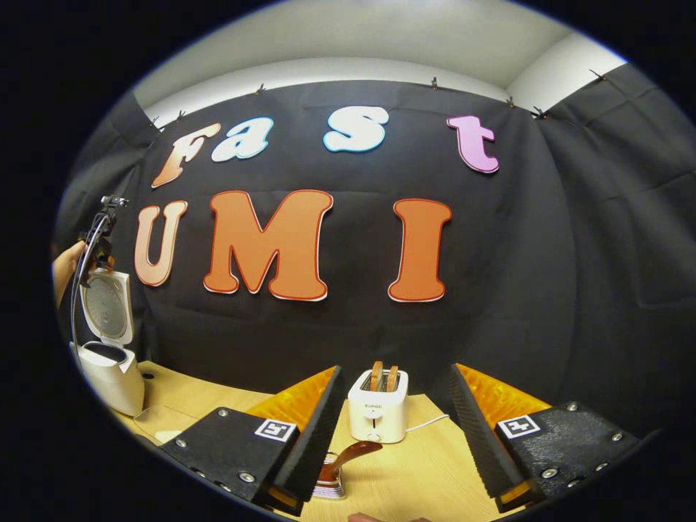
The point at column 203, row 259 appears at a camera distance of 56.5 centimeters.
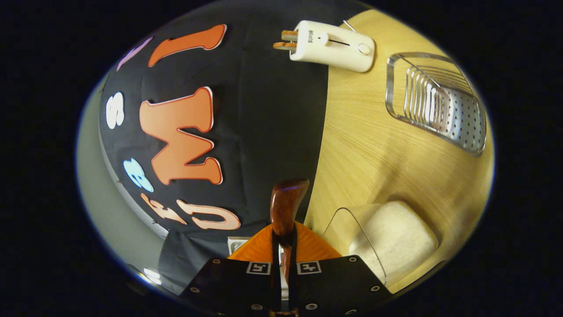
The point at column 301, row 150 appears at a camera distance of 50.7 centimeters.
